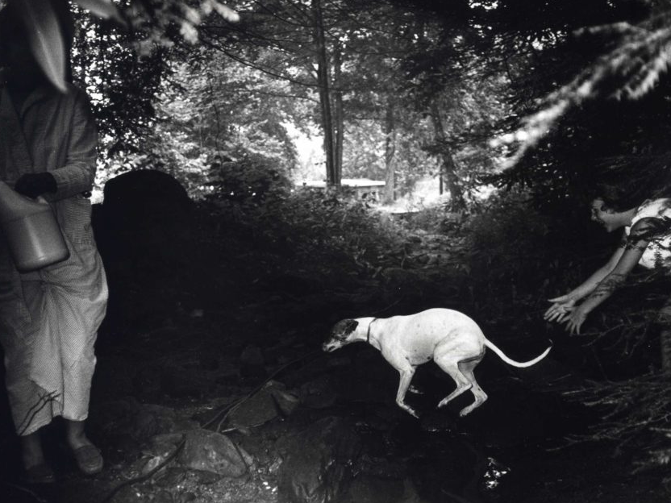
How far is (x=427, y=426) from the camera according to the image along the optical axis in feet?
8.19

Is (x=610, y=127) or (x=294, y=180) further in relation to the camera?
(x=294, y=180)

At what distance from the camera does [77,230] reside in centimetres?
258

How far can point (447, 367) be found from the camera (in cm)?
252

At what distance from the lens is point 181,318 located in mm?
3709

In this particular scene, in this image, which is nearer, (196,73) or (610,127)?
(610,127)

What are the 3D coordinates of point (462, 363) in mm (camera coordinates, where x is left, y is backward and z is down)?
(-587, -2517, 519)

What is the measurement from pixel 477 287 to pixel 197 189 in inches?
105

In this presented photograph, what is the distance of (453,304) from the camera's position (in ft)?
10.1

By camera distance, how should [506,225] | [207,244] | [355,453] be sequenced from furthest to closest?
[207,244]
[506,225]
[355,453]

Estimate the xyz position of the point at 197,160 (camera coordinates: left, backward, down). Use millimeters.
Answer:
(1126, -4514, -748)

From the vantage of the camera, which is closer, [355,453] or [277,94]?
[355,453]

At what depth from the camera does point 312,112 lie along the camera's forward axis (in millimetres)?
3643

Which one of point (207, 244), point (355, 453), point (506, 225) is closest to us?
point (355, 453)

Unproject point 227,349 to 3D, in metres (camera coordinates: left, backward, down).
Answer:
(0.64, -3.29, 0.58)

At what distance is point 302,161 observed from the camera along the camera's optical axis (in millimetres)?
4052

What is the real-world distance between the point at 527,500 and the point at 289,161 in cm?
284

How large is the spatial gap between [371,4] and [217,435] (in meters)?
2.59

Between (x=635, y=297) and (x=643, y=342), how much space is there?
0.71ft

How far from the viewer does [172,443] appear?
8.43ft

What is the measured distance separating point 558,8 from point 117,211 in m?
3.36

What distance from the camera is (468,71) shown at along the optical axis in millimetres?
3347

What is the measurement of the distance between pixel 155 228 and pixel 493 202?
257 centimetres
